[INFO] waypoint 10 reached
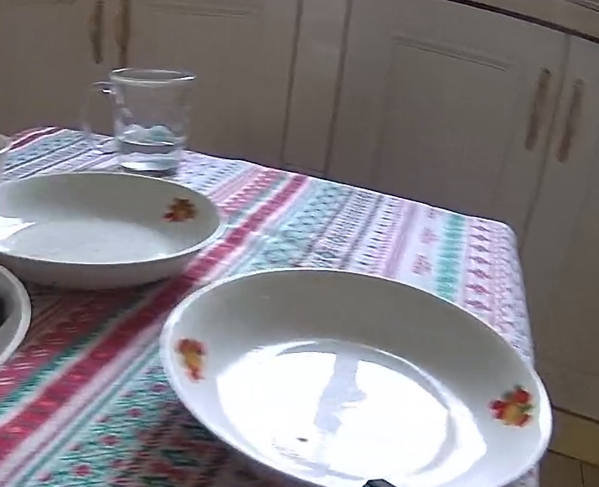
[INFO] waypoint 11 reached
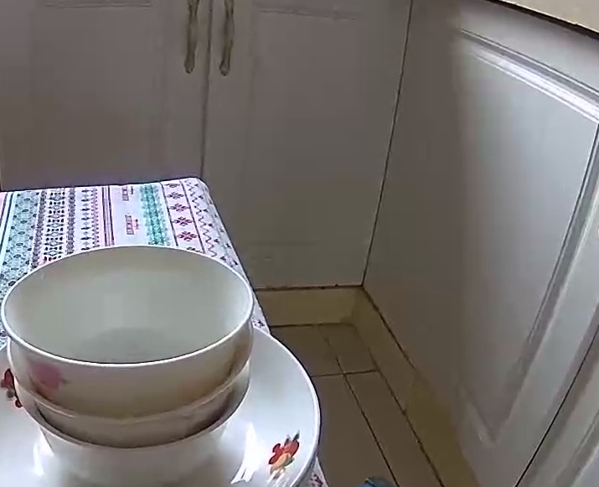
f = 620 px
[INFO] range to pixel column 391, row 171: 1246mm
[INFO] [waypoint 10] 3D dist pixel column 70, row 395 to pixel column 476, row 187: 922mm
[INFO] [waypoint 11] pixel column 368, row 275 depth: 1372mm
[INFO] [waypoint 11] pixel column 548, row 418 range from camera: 789mm
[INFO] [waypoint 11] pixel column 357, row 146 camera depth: 1226mm
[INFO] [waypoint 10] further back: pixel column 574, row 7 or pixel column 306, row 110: pixel column 306, row 110
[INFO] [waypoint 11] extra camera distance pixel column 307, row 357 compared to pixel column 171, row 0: 298mm
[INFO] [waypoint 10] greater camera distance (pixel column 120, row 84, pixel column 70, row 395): pixel column 120, row 84
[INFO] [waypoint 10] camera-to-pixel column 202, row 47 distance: 1121mm
